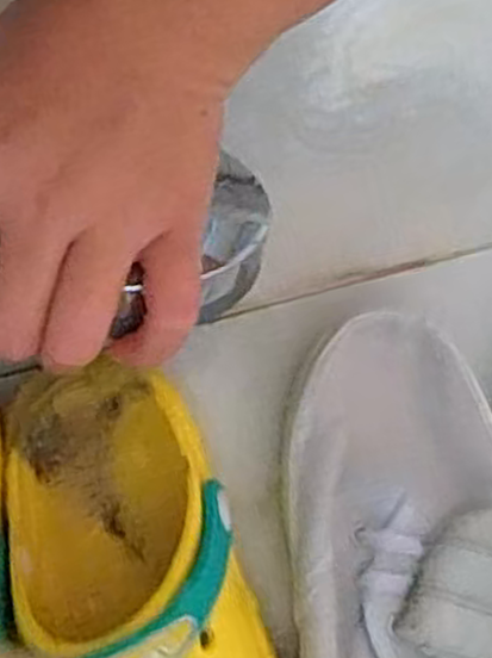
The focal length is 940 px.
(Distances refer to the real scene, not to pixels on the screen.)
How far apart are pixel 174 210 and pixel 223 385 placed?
4.09 inches

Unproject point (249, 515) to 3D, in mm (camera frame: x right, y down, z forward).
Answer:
(1, 66, 340)

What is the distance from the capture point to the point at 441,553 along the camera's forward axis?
0.322m

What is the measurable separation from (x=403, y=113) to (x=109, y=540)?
20.7cm

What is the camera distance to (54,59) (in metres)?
0.256

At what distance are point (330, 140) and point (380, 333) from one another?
0.094 meters

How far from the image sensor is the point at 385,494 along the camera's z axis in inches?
12.90

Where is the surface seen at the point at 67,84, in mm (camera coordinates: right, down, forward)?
(-49, -67, 255)

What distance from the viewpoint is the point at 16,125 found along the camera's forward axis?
0.255 metres

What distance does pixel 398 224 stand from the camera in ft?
1.232

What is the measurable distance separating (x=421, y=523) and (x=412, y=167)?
14.4 cm

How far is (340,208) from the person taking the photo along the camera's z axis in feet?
1.239

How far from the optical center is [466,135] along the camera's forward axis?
38.8 cm

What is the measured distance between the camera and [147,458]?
1.089ft

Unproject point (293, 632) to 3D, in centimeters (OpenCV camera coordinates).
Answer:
(1.6, 10.2, 32.4)

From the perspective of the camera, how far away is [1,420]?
316 mm

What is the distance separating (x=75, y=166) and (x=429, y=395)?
0.151 metres
